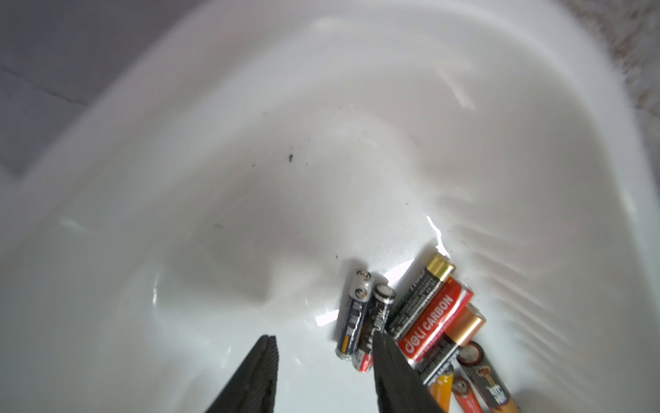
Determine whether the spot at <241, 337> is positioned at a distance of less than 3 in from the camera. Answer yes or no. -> no
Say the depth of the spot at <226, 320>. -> 4.4 in
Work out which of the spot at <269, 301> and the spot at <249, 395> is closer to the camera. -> the spot at <249, 395>
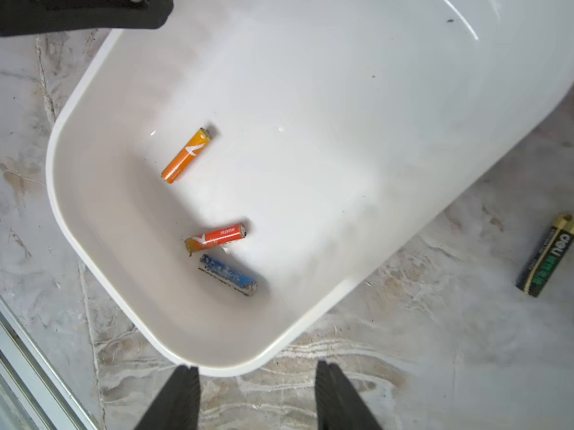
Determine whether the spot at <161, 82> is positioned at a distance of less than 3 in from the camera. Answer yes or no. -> no
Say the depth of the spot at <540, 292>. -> 7.2 in
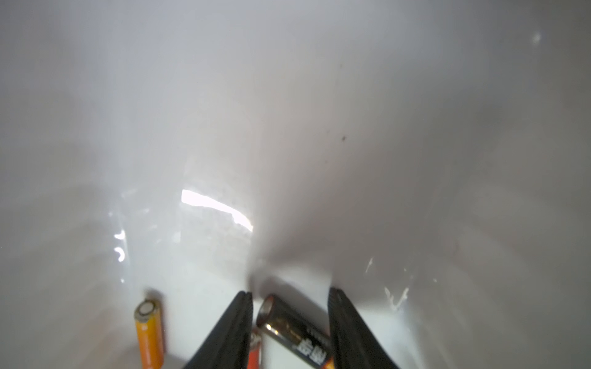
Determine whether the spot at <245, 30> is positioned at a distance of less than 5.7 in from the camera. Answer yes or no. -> yes
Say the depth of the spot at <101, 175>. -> 3.3 in
